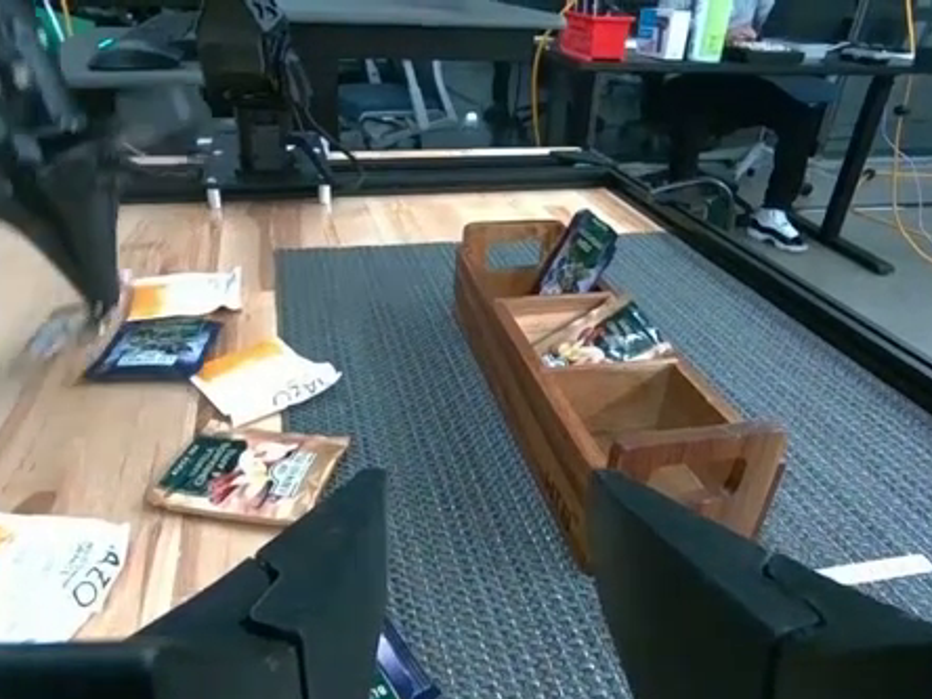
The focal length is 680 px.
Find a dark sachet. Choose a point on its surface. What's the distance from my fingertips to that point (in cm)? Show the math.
Where the fingertips would meet: pixel (497, 496), depth ≈ 10.9 cm
Dark sachet: pixel (158, 349), depth ≈ 41.4 cm
Ahead = object depth − fingertip depth = 41.4 − 10.9 = 30.5 cm
Right of the fingertips ≈ -17.8 cm
Down from the fingertips ≈ -3.7 cm
Distance = √(ahead² + right² + down²) = √(30.5² + (-17.8)² + (-3.7)²) = 35.5 cm
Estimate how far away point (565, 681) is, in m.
0.236
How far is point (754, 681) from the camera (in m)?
0.062
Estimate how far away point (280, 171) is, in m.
0.685
